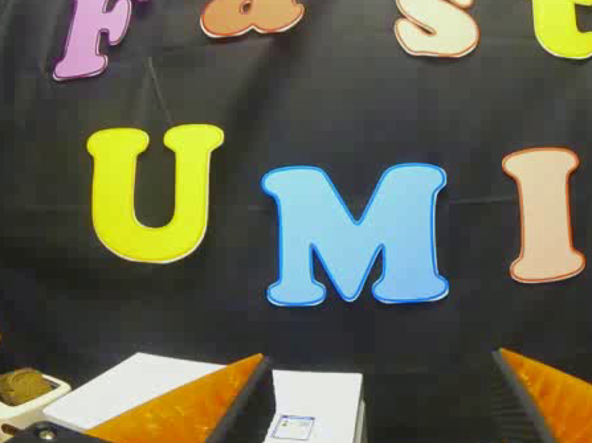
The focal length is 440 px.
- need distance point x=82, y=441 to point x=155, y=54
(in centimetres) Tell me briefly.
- From point x=82, y=441 to point x=155, y=54 it is 102.9 centimetres.
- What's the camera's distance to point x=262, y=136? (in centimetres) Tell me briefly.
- Point x=262, y=136 sits 89.9 centimetres from the camera.
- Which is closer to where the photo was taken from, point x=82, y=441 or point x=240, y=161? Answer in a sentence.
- In this photo, of point x=82, y=441 and point x=240, y=161, the one closer to the camera is point x=82, y=441.
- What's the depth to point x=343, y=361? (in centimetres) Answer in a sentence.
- Relative to the camera, point x=343, y=361 sits at a depth of 87.3 centimetres.
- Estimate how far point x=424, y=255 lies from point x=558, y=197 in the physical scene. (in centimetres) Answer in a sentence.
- Point x=424, y=255 lies at a distance from point x=558, y=197 of about 35.1 centimetres.
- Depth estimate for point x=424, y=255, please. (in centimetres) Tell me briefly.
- Point x=424, y=255 sits 85.5 centimetres from the camera.
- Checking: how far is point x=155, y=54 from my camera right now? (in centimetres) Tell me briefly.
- In camera coordinates, point x=155, y=54 has a depth of 92.8 centimetres.
